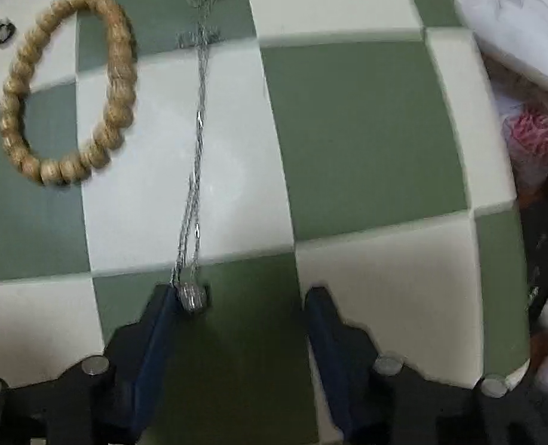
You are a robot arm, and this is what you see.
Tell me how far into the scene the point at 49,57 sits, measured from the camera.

4.9 in

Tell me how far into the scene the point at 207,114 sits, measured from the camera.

5.0 in

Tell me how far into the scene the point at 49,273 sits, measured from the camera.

4.8 in

